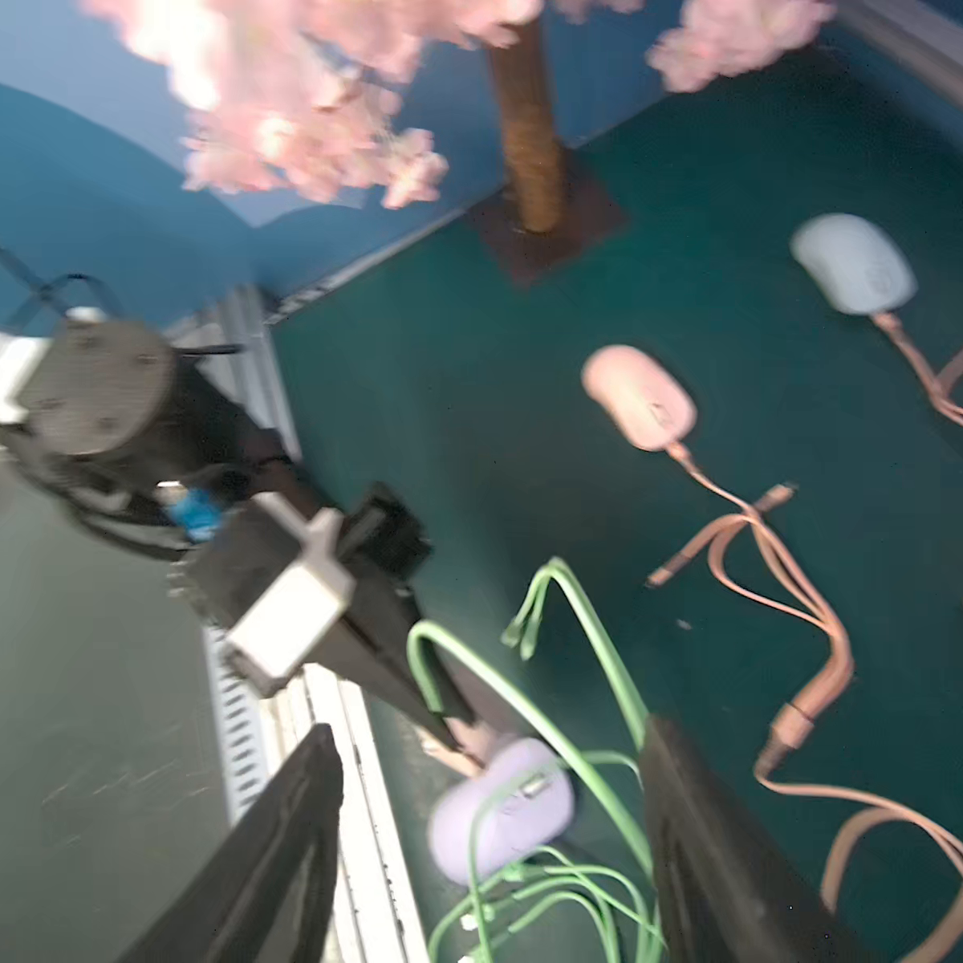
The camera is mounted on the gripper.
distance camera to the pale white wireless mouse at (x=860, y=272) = 471 mm.
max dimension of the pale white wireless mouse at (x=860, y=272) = 105 mm.
